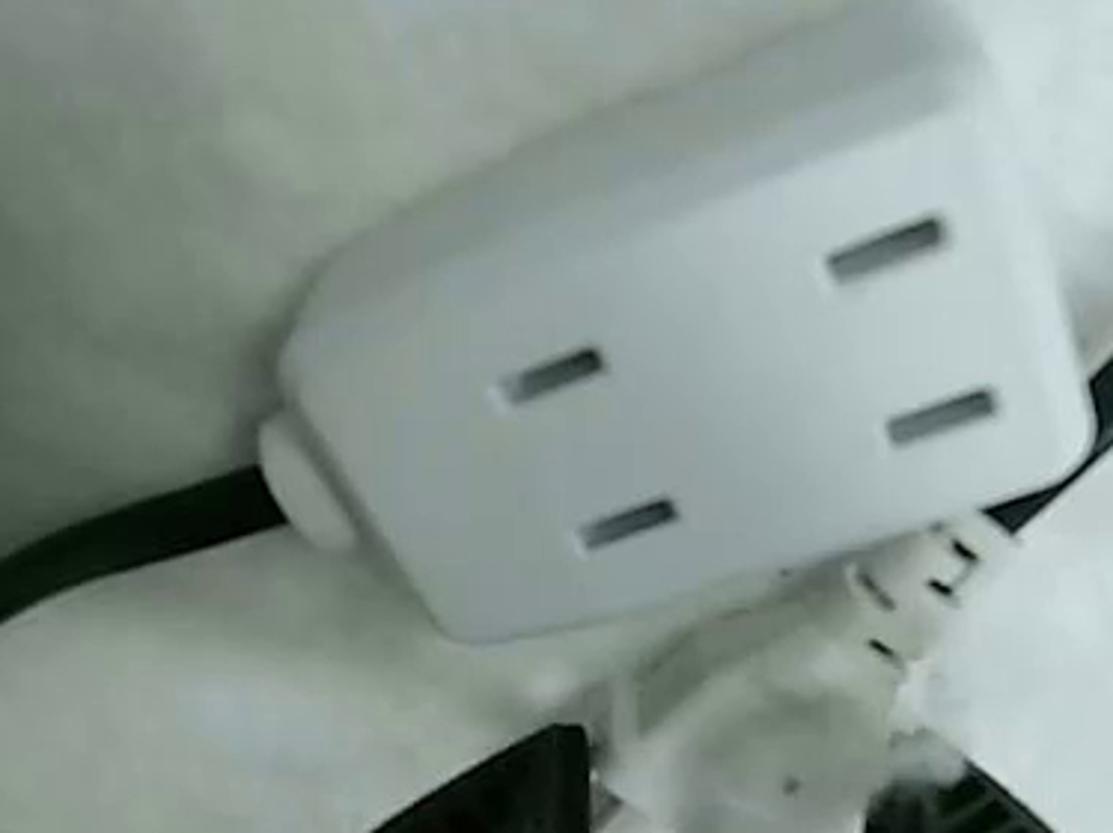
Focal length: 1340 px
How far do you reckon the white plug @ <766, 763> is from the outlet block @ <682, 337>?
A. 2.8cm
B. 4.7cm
B
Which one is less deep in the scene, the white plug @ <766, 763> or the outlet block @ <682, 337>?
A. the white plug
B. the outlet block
B
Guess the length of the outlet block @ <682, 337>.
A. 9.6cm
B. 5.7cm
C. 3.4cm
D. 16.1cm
B
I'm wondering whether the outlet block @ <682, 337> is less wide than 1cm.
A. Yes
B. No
B
